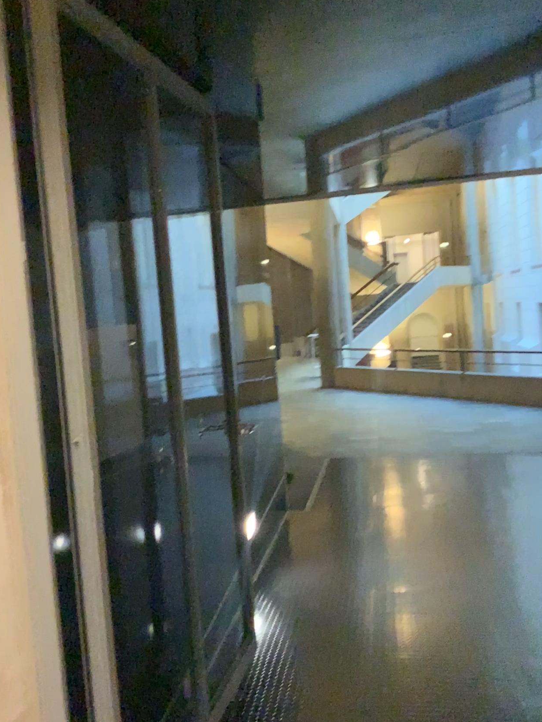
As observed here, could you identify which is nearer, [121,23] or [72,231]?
[72,231]

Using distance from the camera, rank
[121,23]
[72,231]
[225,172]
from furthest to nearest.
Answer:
[225,172]
[121,23]
[72,231]

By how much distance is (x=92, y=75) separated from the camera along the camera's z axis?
214cm

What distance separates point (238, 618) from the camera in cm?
347

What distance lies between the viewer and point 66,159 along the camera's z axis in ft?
5.91

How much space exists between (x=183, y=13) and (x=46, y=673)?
1996 mm

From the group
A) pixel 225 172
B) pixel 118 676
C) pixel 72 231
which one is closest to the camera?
pixel 72 231

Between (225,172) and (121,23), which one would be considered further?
(225,172)

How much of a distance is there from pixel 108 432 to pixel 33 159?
3.25 feet

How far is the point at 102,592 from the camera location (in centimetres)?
187

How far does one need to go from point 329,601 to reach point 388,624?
441 millimetres

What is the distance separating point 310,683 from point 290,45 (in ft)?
8.56

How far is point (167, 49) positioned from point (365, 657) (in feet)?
9.05

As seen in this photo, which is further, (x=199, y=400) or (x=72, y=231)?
(x=199, y=400)

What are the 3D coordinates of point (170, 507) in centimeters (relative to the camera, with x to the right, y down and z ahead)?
(-39, 57, 272)

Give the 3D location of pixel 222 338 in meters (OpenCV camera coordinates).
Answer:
(-0.22, -0.10, 3.13)

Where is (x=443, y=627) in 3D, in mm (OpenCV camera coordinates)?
(838, 1296, 3433)

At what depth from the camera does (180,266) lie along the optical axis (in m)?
3.00

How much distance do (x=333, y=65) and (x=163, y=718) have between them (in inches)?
100

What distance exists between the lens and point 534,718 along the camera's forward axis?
267 centimetres

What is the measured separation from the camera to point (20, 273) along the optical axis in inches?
67.2

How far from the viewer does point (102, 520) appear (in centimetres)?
194

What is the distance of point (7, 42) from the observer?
1.68 meters
